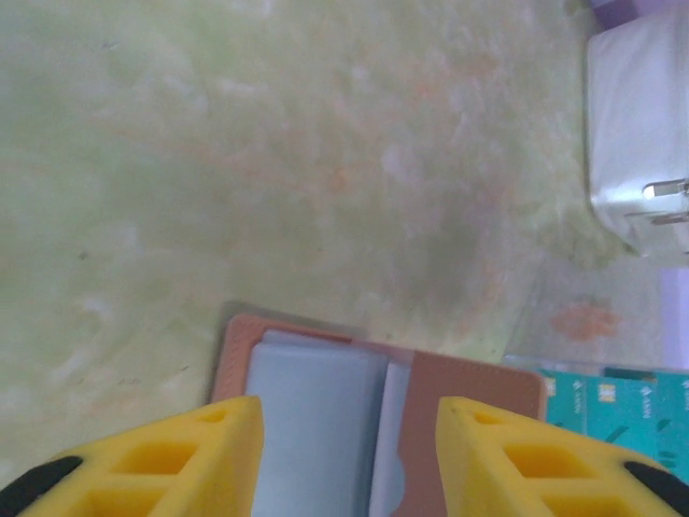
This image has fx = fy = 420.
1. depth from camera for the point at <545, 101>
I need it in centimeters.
37.7 centimeters
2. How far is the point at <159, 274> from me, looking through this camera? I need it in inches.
5.4 inches
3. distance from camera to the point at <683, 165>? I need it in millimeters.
379 millimeters
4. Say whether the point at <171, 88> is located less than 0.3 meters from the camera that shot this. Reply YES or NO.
YES
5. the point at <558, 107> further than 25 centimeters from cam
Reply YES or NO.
YES
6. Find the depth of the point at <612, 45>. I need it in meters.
0.448 meters
